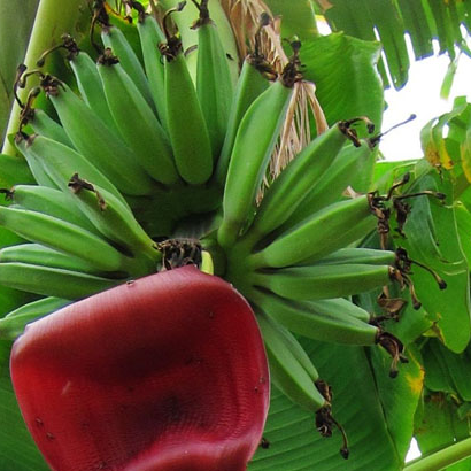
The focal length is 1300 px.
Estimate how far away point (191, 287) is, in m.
0.846
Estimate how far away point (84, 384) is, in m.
0.846
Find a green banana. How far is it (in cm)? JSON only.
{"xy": [210, 70], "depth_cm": 105.0}
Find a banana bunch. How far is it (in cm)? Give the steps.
Location: (194, 194)
Edges: (22, 112), (404, 284)
Size in the image = sqrt((404 - 22)**2 + (284 - 112)**2) = 419 px
Real size ~ 32.3 cm
Depth = focal length * real size / size in the image = 1300 * 32.3 / 419 = 100.2 cm
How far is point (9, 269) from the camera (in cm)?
97.4
